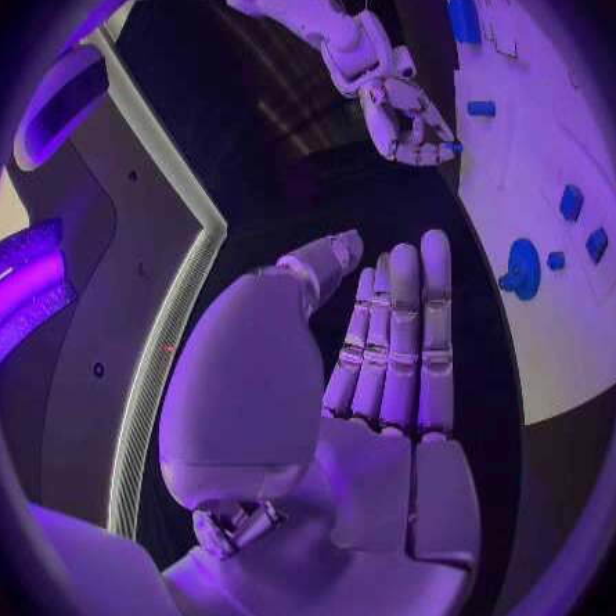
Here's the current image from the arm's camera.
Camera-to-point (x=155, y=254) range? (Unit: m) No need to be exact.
About 1.10 meters.
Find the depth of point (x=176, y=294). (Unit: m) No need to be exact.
About 1.25 meters.
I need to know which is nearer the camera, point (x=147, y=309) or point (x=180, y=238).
Point (x=147, y=309).
